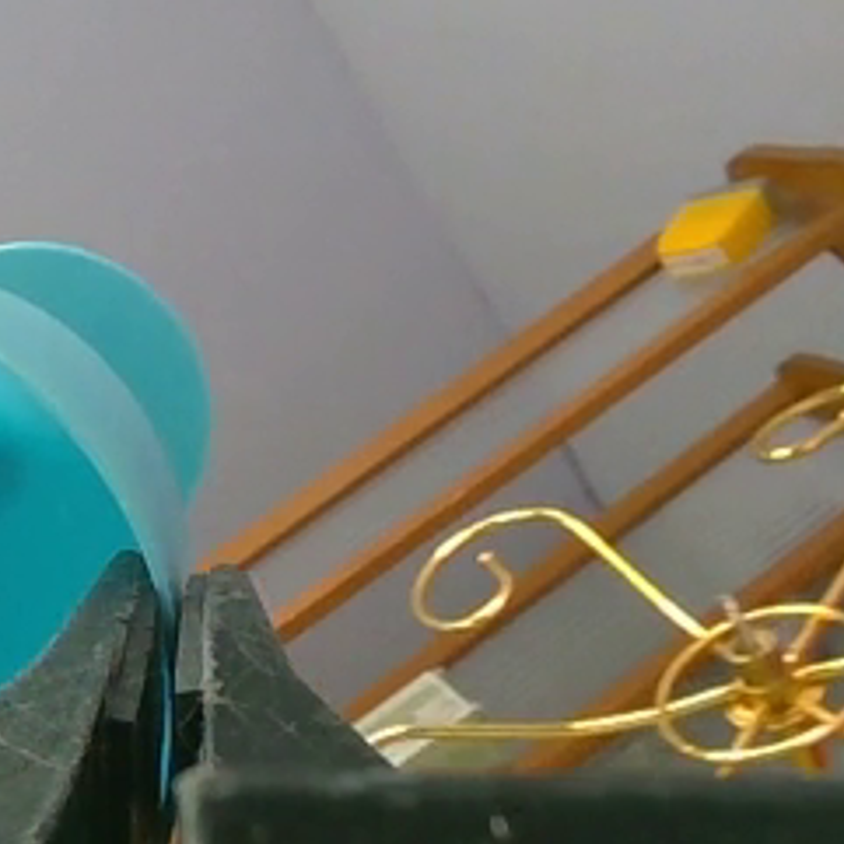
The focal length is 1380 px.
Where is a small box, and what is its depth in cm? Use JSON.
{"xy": [719, 229], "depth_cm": 62.3}
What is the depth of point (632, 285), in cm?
66.8
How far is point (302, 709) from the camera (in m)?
0.100
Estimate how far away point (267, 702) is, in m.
0.101
